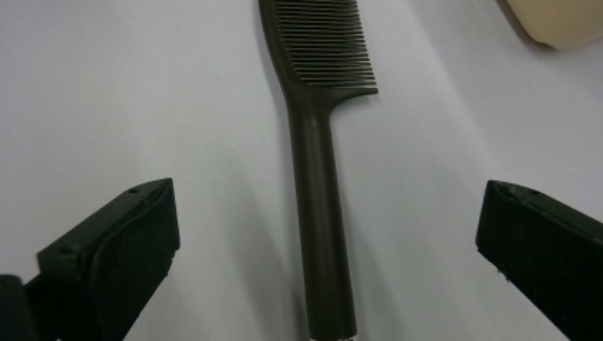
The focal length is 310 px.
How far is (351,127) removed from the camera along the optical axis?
152 mm

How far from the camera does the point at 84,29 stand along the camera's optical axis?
152mm

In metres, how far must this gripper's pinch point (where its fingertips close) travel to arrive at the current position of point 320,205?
0.02

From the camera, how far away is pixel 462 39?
0.17 m

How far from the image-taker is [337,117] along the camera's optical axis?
153 millimetres

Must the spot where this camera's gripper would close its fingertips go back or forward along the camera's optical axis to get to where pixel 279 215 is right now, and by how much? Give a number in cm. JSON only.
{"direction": "forward", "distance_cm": 2.9}

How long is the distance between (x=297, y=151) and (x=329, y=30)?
66mm

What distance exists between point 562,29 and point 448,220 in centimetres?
10.7

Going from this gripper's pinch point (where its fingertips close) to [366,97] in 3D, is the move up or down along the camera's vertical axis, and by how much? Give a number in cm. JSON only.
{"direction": "up", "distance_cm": 4.3}

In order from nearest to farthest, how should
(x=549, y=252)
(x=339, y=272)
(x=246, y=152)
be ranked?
(x=549, y=252) < (x=339, y=272) < (x=246, y=152)

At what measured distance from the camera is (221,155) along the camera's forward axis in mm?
145

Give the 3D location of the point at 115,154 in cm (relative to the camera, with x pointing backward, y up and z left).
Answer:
(-14.2, 0.7, 8.5)

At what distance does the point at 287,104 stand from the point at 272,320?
9.6 cm

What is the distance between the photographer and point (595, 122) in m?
0.16

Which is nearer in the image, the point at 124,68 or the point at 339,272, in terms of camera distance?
the point at 339,272

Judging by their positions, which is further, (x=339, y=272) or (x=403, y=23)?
(x=403, y=23)

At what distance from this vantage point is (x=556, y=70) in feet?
0.55

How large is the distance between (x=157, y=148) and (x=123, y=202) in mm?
78

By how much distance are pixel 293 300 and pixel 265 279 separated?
0.02 m

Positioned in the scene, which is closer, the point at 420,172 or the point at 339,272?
the point at 339,272

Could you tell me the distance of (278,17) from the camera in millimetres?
151

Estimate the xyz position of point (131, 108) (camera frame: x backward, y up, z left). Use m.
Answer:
(-0.146, 0.029, 0.081)

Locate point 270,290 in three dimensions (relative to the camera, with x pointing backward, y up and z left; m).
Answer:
(-0.135, -0.053, 0.013)

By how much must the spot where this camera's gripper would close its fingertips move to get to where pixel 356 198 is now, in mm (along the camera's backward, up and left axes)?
(-33, -7, -17)

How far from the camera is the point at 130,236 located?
2.54 inches

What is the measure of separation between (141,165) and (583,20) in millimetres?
212

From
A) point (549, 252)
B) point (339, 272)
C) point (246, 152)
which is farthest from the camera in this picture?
point (246, 152)
